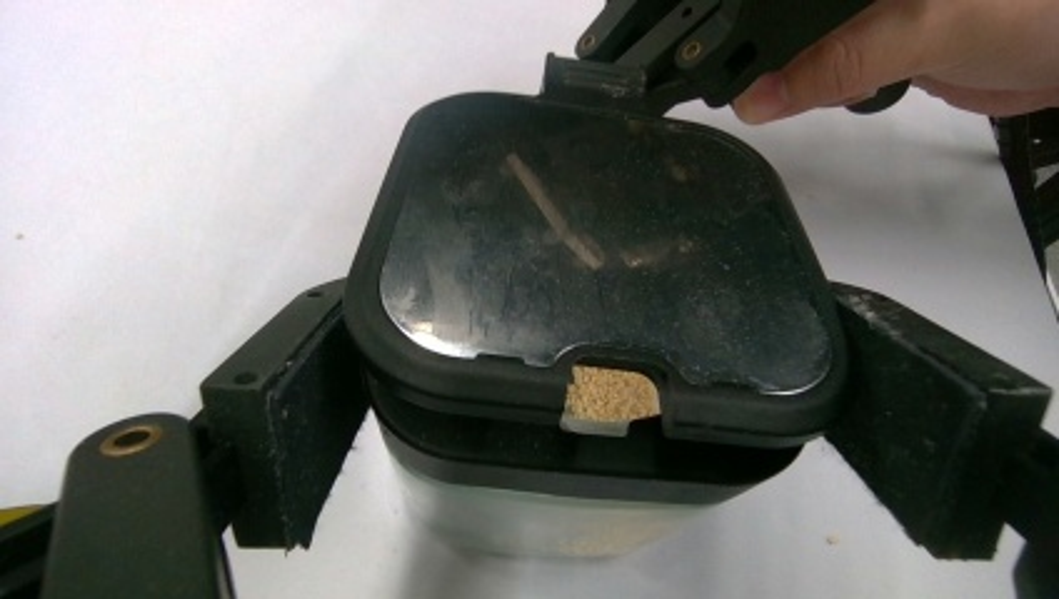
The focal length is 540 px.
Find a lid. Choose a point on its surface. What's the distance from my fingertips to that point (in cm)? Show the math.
Where the fingertips would meet: at (577, 309), depth ≈ 11.2 cm
Lid: at (585, 235), depth ≈ 8.2 cm
Forward = object depth − fingertip depth = 8.2 − 11.2 = -3.0 cm
Right of the fingertips ≈ -0.1 cm
Down from the fingertips ≈ -1.2 cm
Distance = √(forward² + right² + down²) = √((-3.0)² + (-0.1)² + (-1.2)²) = 3.2 cm
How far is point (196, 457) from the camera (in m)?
0.06
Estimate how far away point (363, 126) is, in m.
0.23
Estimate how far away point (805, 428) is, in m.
0.07
